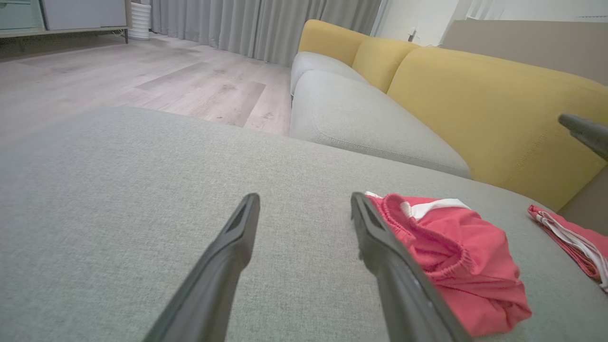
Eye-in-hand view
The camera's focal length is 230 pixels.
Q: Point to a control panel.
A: control panel not visible
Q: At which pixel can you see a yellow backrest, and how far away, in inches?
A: (x=489, y=105), 30 inches
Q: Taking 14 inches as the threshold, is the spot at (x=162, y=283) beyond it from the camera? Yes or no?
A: no
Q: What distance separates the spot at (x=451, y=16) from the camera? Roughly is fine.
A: ~61 inches
